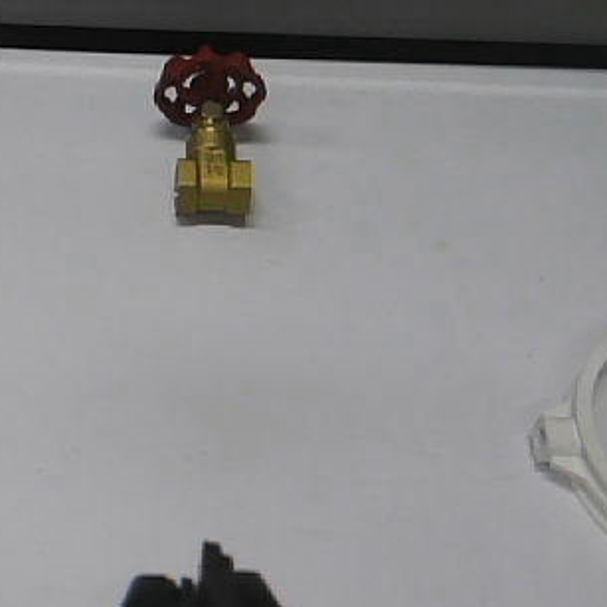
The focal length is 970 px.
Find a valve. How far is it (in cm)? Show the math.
Position in the image: (212, 91)
Edges: (210, 48), (210, 210)
Span in the image = 210 - 48 = 162 px
Actual span ≈ 7.4 cm
Depth = focal length · actual span / span in the image = 970 · 7.4 / 162 = 44.3 cm
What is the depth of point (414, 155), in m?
0.485
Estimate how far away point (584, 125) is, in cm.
50.5
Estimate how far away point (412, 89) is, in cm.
51.5
